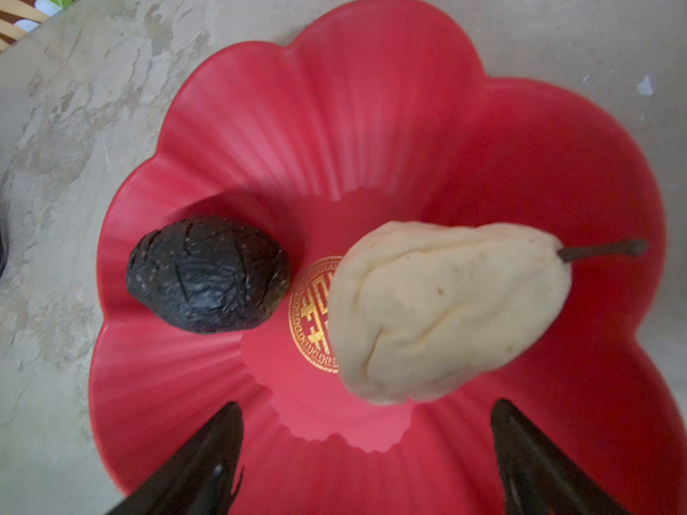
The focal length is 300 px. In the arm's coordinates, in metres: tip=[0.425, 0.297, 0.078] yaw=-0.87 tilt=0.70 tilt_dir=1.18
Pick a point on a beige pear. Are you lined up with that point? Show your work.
Beige pear: at (444, 308)
Spot straight below the gripper: (373, 406)
Gap right in the picture ~ 0.027 m
Gap up in the picture ~ 0.034 m
Picture right, in the arm's axes = (cos(yaw), sin(yaw)) = (cos(-0.87), sin(-0.87)) = (0.645, -0.764)
Picture up, in the arm's axes = (-sin(yaw), cos(yaw)) = (0.764, 0.645)
Move = gap right * picture right + gap up * picture up = 0.027 * (0.645, -0.764) + 0.034 * (0.764, 0.645) = (0.043, 0.001) m
Goal = tip + move = (0.425, 0.297) + (0.043, 0.001) = (0.468, 0.298) m
Length of the move = sqrt(0.043**2 + 0.001**2) = 0.043 m
Lined up (within 0.02 m)? 0.043 >= 0.02, so no
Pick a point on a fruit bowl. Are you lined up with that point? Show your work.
Fruit bowl: at (355, 59)
Spot straight below the gripper: (373, 406)
Gap right in the picture ~ -0.009 m
Gap up in the picture ~ 0.135 m
Picture right, in the arm's axes = (cos(yaw), sin(yaw)) = (cos(-0.87), sin(-0.87)) = (0.645, -0.764)
Picture up, in the arm's axes = (-sin(yaw), cos(yaw)) = (0.764, 0.645)
Move = gap right * picture right + gap up * picture up = -0.009 * (0.645, -0.764) + 0.135 * (0.764, 0.645) = (0.097, 0.094) m
Goal = tip + move = (0.425, 0.297) + (0.097, 0.094) = (0.522, 0.391) m
Length of the move = sqrt(0.097**2 + 0.094**2) = 0.135 m
Lined up (within 0.02 m)? 0.135 >= 0.02, so no
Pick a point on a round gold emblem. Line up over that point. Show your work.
Round gold emblem: at (311, 312)
Spot straight below the gripper: (373, 406)
Gap right in the picture ~ -0.053 m
Gap up in the picture ~ 0.028 m
Picture right, in the arm's axes = (cos(yaw), sin(yaw)) = (cos(-0.87), sin(-0.87)) = (0.645, -0.764)
Picture up, in the arm's axes = (-sin(yaw), cos(yaw)) = (0.764, 0.645)
Move = gap right * picture right + gap up * picture up = -0.053 * (0.645, -0.764) + 0.028 * (0.764, 0.645) = (-0.013, 0.059) m
Goal = tip + move = (0.425, 0.297) + (-0.013, 0.059) = (0.412, 0.356) m
Length of the move = sqrt((-0.013)**2 + 0.059**2) = 0.060 m
Lined up already (within 0.02 m)? 0.060 >= 0.02, so no
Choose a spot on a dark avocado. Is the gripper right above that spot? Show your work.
Dark avocado: at (208, 273)
Spot straight below the gripper: (373, 406)
Gap right in the picture ~ -0.078 m
Gap up in the picture ~ 0.047 m
Picture right, in the arm's axes = (cos(yaw), sin(yaw)) = (cos(-0.87), sin(-0.87)) = (0.645, -0.764)
Picture up, in the arm's axes = (-sin(yaw), cos(yaw)) = (0.764, 0.645)
Move = gap right * picture right + gap up * picture up = -0.078 * (0.645, -0.764) + 0.047 * (0.764, 0.645) = (-0.014, 0.090) m
Goal = tip + move = (0.425, 0.297) + (-0.014, 0.090) = (0.411, 0.387) m
Length of the move = sqrt((-0.014)**2 + 0.090**2) = 0.091 m
Lined up (within 0.02 m)? 0.091 >= 0.02, so no
